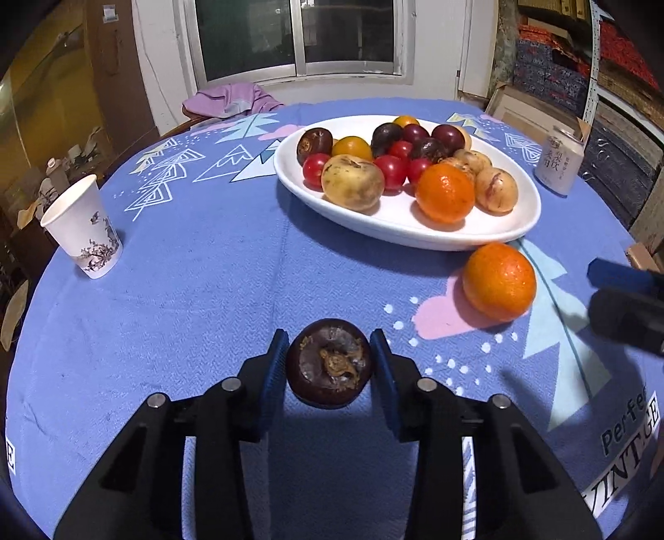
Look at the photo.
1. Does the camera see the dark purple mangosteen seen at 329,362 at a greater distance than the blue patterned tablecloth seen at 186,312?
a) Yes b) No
b) No
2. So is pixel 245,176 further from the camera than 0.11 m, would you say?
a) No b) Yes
b) Yes
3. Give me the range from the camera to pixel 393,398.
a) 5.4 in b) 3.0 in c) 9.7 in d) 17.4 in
b) 3.0 in
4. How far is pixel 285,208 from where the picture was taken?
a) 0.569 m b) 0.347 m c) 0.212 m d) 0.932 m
c) 0.212 m
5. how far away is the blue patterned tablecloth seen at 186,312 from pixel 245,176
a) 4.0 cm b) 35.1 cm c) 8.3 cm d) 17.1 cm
d) 17.1 cm
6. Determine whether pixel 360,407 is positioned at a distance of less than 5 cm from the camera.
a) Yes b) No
b) No
